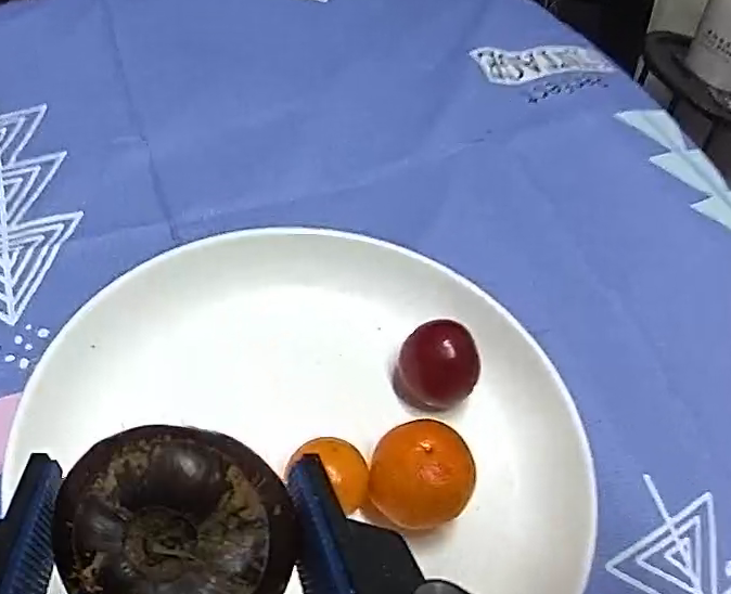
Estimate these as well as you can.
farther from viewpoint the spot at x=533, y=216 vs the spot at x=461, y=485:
the spot at x=533, y=216
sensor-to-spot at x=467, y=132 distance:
47.0 centimetres
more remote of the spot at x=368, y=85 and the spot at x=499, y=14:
the spot at x=499, y=14
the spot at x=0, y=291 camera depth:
32.3 centimetres
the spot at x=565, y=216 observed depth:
43.5 centimetres
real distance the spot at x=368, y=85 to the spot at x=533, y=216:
16.1 centimetres
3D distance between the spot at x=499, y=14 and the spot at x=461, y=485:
48.2 centimetres
